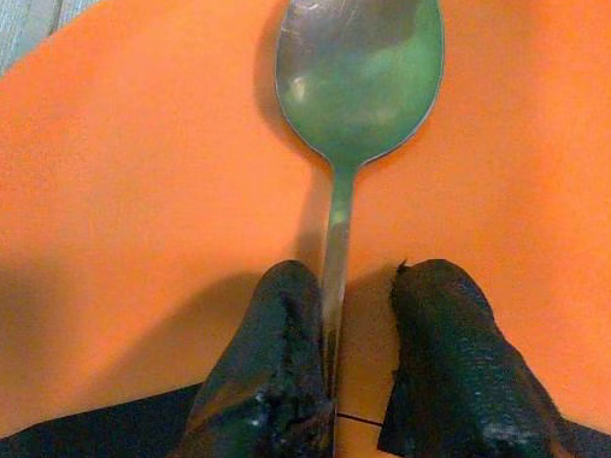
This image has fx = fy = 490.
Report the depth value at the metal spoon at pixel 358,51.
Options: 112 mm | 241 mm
112 mm
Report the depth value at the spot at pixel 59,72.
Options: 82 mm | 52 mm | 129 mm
129 mm
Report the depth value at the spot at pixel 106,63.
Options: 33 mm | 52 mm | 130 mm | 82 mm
130 mm
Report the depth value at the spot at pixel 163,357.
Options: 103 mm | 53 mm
103 mm
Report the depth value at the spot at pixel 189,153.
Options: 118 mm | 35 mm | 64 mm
118 mm
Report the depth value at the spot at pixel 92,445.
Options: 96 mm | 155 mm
96 mm
